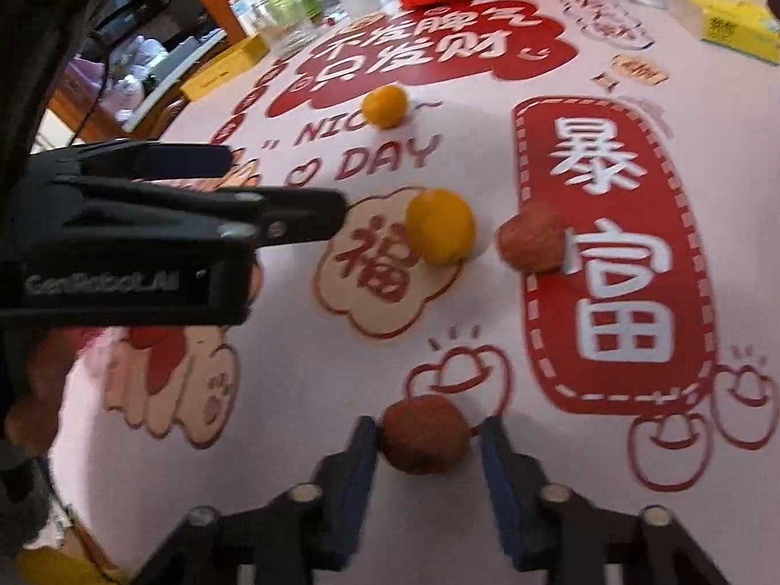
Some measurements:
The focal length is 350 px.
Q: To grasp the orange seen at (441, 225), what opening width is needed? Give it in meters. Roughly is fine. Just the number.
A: 0.03
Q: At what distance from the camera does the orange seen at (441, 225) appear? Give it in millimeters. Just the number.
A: 142
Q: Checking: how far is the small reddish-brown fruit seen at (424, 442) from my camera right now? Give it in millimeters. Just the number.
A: 115
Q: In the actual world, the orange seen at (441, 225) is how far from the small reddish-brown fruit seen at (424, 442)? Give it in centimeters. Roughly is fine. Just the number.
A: 9
